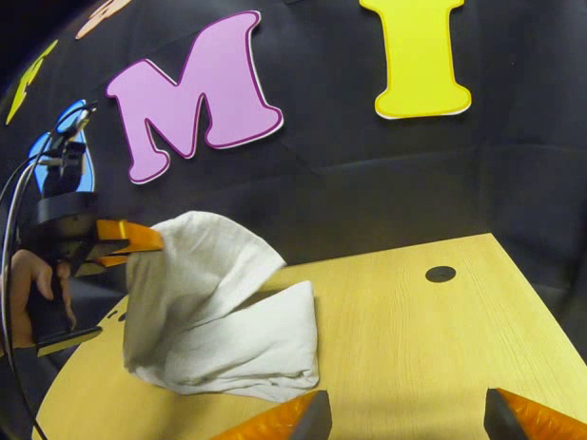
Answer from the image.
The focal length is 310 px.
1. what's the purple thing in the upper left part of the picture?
it's a big cutout of the letter m.
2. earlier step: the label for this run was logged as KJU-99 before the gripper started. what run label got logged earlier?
the run label was KJU-99.
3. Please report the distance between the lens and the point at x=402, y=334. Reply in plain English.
It's 37.5 centimetres away.
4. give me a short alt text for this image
a gripper with orange fingers lifts a white cloth on a wooden table in front of a black backdrop with colorful letters.
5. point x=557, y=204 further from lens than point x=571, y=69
yes
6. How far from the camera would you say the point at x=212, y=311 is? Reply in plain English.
51.5 centimetres from the camera.
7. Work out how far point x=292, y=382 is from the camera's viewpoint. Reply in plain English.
35.0 centimetres.
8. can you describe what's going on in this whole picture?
a hand-held gripper with orange fingers on the left is holding up part of a white cloth on a light wooden table. another pair of orange fingertips shows at the bottom edge. behind the table is a black backdrop with colorful cutout letters on it.
